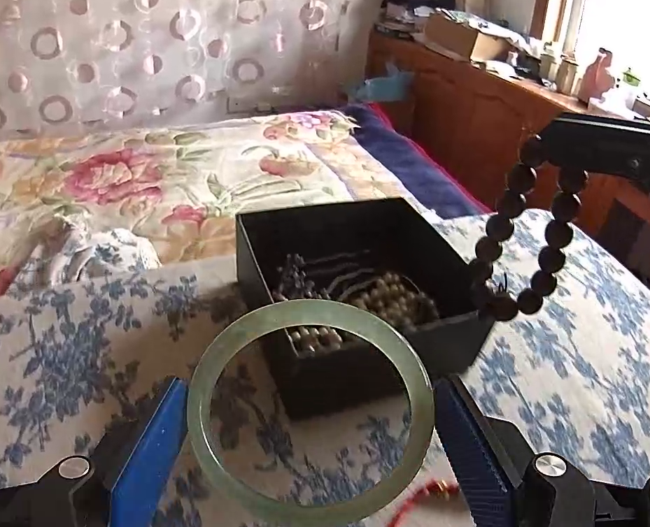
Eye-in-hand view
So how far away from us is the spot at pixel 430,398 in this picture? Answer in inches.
4.6 in from the camera.

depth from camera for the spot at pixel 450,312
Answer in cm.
About 27.4 cm from the camera.

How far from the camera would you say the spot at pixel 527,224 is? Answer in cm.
Roughly 43.4 cm from the viewpoint.

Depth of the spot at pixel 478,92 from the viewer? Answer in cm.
Its depth is about 154.2 cm.

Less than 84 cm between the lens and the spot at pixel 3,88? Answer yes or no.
no

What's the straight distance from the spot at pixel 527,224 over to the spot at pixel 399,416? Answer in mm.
Just about 299 mm.

